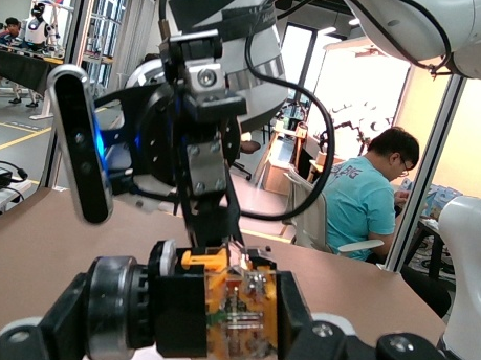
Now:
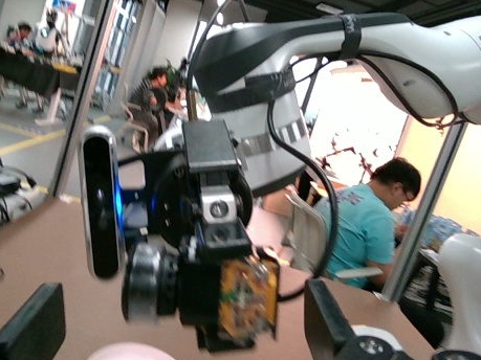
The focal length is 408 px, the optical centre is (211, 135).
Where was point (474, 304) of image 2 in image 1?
[475, 265]
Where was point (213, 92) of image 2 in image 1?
moved
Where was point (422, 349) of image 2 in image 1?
[425, 317]
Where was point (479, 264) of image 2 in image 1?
[478, 224]
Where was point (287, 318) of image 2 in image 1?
hidden
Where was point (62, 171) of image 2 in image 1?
[53, 160]
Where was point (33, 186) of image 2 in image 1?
[24, 178]
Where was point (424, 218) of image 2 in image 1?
[424, 186]
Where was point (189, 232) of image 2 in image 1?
moved
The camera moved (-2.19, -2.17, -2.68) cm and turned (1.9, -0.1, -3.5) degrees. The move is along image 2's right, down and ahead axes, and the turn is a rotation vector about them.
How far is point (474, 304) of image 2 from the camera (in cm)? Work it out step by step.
In image 1: (475, 265)
Lens distortion: small
With the camera's turn undone = (475, 265) rotated by (-1.9, 0.1, 3.5) degrees = (470, 296)
Parallax in y = 296 - 304 = -8 px, too small to triangulate
Depth by eye ≈ 66.7 cm
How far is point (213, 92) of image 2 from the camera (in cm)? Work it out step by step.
In image 1: it moved, so can't triangulate
Depth by eye ≈ 43.1 cm
